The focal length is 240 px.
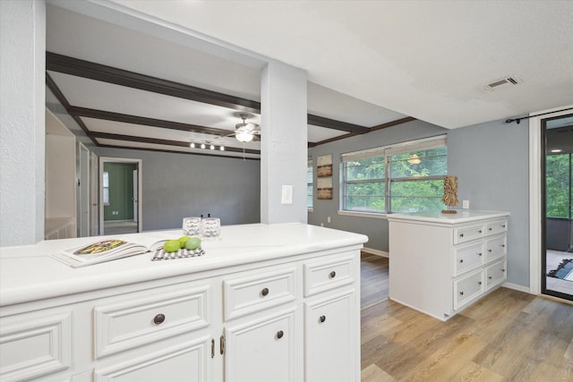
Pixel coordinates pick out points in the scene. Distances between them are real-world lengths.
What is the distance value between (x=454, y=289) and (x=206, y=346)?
7.60 feet

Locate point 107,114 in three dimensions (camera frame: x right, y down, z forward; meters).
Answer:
(-2.61, -1.12, 3.52)

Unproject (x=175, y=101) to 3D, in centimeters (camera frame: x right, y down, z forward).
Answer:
(-142, -114, 308)

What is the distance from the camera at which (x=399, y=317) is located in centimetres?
231

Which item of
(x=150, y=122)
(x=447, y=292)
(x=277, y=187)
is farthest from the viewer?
(x=150, y=122)

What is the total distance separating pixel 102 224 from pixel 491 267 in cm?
737

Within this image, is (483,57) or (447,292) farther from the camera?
(447,292)

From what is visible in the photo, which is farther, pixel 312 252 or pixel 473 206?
pixel 473 206

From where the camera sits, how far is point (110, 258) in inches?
32.2

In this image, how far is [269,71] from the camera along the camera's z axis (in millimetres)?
1601

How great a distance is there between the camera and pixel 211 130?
14.6ft

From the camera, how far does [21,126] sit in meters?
0.98

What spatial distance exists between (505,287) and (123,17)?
4427 millimetres

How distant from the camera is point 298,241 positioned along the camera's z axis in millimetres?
1104

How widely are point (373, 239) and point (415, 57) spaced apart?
3501 mm

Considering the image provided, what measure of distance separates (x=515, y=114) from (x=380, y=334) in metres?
2.91

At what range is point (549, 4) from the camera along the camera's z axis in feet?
3.76

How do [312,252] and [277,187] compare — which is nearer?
[312,252]

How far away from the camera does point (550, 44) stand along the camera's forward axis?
4.77 ft

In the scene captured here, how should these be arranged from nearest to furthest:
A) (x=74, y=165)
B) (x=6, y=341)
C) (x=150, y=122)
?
(x=6, y=341)
(x=74, y=165)
(x=150, y=122)

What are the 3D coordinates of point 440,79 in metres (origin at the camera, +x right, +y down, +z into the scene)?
(1.23, -0.89, 1.92)

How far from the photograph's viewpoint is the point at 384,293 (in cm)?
281

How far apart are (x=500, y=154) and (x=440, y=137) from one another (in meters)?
0.77
